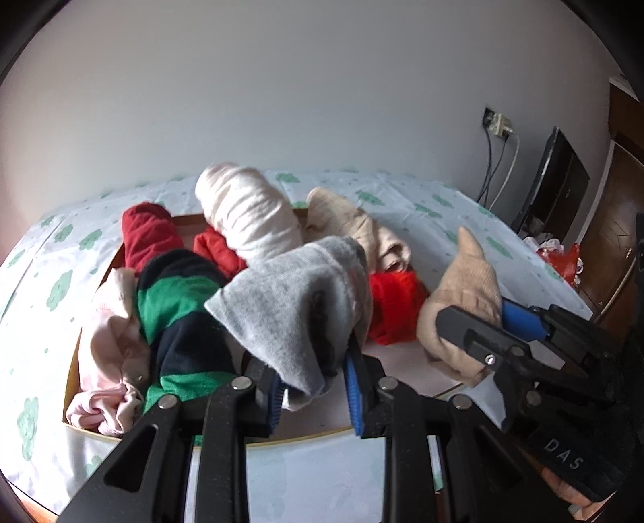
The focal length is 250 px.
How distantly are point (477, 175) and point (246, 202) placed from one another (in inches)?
33.46

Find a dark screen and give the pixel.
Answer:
(555, 181)

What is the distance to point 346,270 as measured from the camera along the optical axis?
0.328 feet

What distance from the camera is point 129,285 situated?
0.139 meters

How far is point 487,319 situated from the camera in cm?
10.1

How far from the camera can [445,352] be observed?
0.371 feet

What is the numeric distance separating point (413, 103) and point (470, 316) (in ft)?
2.007

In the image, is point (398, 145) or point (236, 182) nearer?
point (236, 182)

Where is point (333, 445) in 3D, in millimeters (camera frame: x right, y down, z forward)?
(12, 109, 130)

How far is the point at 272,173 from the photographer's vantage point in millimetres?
484

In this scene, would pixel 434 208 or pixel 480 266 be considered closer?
pixel 480 266

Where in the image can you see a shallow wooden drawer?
[72, 378]

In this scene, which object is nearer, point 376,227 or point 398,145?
point 376,227

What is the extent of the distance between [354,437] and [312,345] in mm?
97

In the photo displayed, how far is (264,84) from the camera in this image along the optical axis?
37.3 centimetres

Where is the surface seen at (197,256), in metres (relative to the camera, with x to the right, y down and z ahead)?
(-0.089, -0.014, 0.170)

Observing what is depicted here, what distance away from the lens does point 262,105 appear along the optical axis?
40.4 centimetres

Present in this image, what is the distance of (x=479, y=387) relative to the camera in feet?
0.527

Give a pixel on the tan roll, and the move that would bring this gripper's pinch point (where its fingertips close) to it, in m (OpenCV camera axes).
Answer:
(462, 305), offset (0.075, -0.019, -0.022)

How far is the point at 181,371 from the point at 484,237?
0.510 metres
